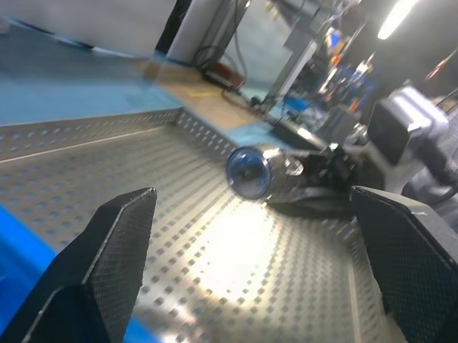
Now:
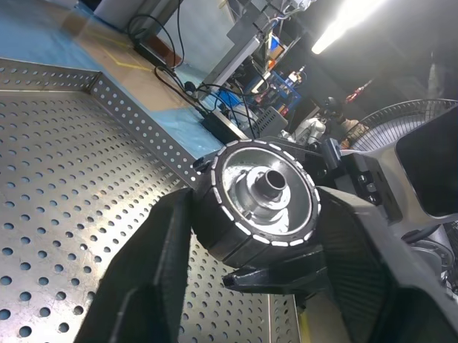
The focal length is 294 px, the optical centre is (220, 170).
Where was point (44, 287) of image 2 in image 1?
[171, 268]
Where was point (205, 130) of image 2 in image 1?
[276, 138]
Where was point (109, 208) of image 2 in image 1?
[204, 213]
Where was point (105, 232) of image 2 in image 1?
[204, 231]
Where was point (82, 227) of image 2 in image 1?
[188, 228]
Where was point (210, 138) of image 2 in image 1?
[281, 145]
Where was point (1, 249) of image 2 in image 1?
hidden
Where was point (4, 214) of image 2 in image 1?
hidden
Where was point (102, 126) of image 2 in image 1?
[188, 150]
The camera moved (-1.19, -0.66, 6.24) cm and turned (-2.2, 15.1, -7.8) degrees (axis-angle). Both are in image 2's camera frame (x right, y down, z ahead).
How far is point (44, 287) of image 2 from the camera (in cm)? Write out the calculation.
Match in image 1: (171, 268)
Lens distortion: small
With the camera's turn undone = (171, 268) rotated by (2.2, -15.1, 7.8) degrees = (73, 250)
Disparity in y = 250 - 287 = -37 px
Pixels from centre = 250 - 170 = 80 px
Depth = (focal length * move down - pixels from centre * move ahead) / disparity = (294 * (-0.66) - 80 * 6.24) / (-37) = (-194.04 - 499.2) / (-37) = -693.24 / (-37) = 18.7 cm
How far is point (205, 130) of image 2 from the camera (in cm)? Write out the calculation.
Match in image 1: (276, 138)
Lens distortion: small
With the camera's turn undone = (276, 138) rotated by (2.2, -15.1, 7.8) degrees = (203, 130)
Disparity in x = 203 - 205 = -2 px, too small to triangulate
Estimated depth ≈ 84.6 cm
